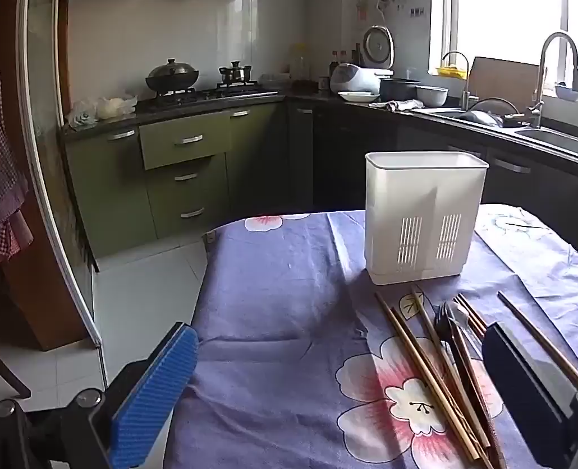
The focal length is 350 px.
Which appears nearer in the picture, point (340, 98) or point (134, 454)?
point (134, 454)

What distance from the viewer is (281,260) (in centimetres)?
49.2

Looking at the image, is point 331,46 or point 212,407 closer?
point 212,407

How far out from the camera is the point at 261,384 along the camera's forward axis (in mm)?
302

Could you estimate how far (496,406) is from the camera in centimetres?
24.4

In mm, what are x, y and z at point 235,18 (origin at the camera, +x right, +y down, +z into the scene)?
(-423, -1483, 2046)

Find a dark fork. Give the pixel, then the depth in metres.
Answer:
[446,321], 0.336 metres

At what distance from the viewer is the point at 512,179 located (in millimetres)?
870

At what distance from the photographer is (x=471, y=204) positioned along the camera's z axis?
1.223 ft

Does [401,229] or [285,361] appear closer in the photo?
[285,361]

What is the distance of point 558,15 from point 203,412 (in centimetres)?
185.4

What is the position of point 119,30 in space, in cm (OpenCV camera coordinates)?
(-112.2, -125.5, 170.9)

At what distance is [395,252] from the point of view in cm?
40.1

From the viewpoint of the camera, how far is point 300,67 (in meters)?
2.36

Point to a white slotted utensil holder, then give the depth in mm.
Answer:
(424, 217), 378 mm

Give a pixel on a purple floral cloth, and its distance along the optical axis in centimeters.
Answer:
(287,425), 26.2 centimeters

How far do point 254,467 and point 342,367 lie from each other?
132 millimetres

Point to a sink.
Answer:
[562, 144]

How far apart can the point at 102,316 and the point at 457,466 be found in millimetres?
1628

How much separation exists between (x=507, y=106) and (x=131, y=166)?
5.930 ft

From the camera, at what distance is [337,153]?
1650 millimetres
